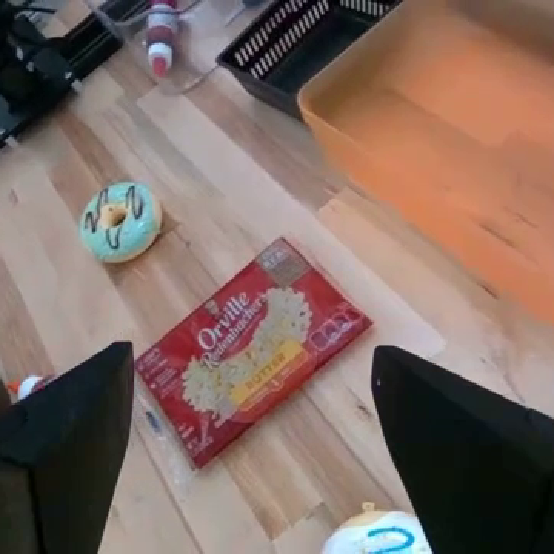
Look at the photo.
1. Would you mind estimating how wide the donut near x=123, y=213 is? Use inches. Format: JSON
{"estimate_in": 3.0}
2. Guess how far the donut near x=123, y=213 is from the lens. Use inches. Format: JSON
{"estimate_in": 18.7}
